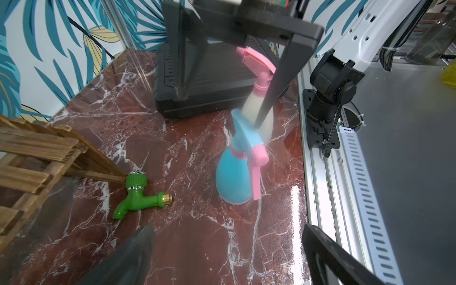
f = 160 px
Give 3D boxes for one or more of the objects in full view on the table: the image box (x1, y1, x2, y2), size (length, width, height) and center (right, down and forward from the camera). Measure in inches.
green faucet: [113, 171, 172, 219], [4.3, 2.8, 1.5], [-6.6, 3.7, 12.6] in

